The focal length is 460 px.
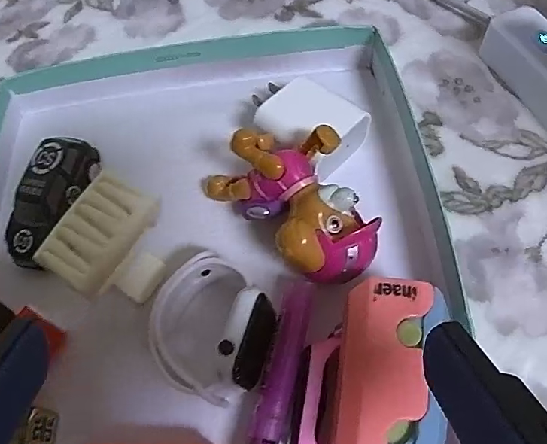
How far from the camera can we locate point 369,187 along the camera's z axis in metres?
0.228

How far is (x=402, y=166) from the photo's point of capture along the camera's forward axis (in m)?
0.227

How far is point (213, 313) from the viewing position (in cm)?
20.1

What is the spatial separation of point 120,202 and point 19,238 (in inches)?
2.81

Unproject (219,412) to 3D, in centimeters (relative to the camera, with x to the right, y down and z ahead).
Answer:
(-2.1, 8.0, 18.2)

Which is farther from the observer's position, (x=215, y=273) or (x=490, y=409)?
(x=215, y=273)

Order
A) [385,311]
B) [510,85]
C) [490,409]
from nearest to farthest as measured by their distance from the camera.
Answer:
[490,409] < [385,311] < [510,85]

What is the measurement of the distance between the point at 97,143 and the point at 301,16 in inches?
6.25

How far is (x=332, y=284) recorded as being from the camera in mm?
205

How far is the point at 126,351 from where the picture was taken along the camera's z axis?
0.641ft

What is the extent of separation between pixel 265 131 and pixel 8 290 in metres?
0.155

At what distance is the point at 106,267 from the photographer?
6.69 inches

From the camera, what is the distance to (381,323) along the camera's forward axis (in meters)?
0.159

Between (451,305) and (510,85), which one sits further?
(510,85)

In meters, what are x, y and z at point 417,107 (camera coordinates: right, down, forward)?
(0.084, -0.065, 0.253)

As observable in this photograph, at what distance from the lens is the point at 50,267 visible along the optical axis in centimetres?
16.6

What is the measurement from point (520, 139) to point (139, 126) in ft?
0.727

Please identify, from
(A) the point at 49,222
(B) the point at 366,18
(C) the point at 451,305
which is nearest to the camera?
(C) the point at 451,305

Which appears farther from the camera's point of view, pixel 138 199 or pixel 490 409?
pixel 138 199

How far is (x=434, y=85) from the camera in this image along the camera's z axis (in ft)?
0.852

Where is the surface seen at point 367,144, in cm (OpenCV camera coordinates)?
(5.0, -4.1, 24.1)

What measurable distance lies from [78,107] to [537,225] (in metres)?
0.274

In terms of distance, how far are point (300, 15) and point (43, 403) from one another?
27.9 cm
